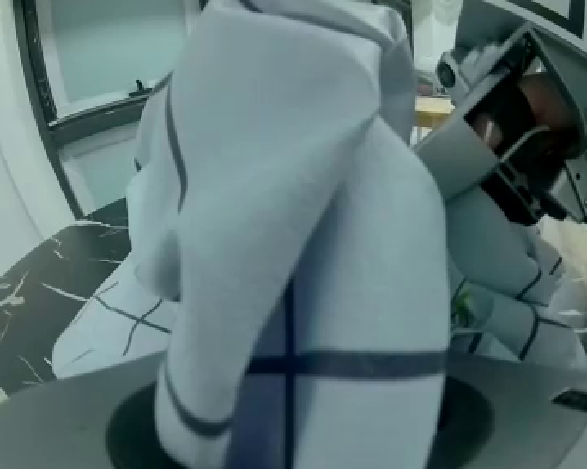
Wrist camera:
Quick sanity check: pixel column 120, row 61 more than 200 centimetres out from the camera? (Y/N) N
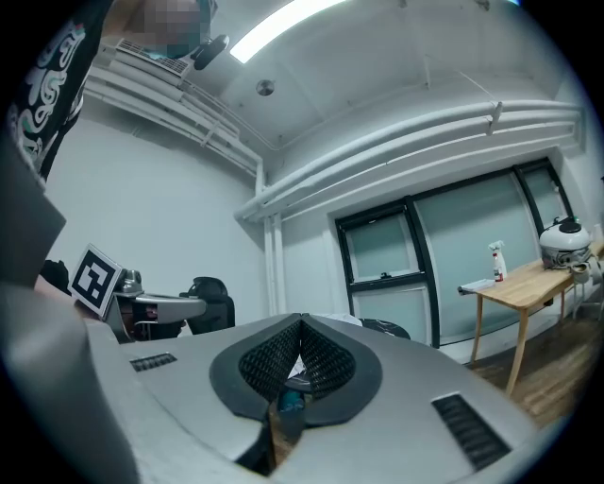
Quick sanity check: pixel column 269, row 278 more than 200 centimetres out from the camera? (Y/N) N
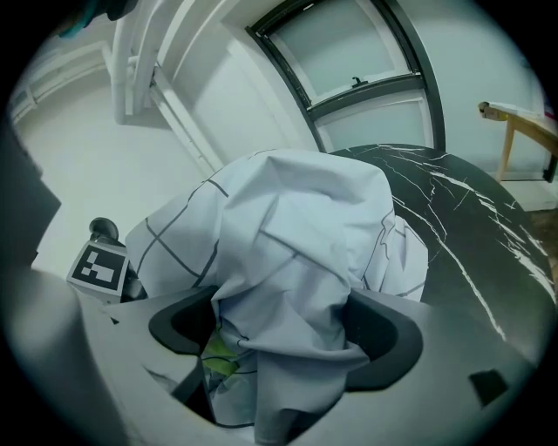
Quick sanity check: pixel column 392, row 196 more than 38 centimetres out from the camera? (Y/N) N
